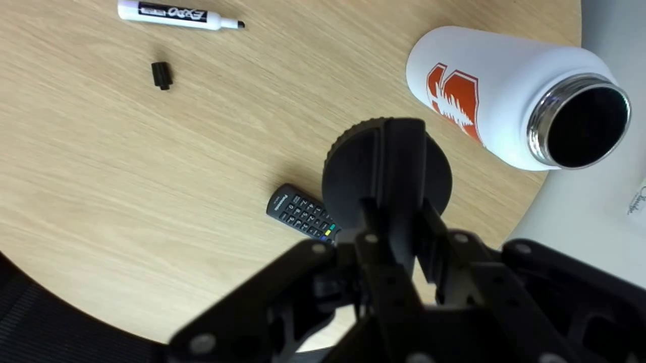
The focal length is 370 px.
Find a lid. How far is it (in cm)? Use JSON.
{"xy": [348, 177], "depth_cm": 18.1}
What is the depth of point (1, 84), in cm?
38.3
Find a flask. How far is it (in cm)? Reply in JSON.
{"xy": [504, 90], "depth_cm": 25.3}
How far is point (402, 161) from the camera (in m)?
0.15
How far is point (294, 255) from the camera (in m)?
0.12
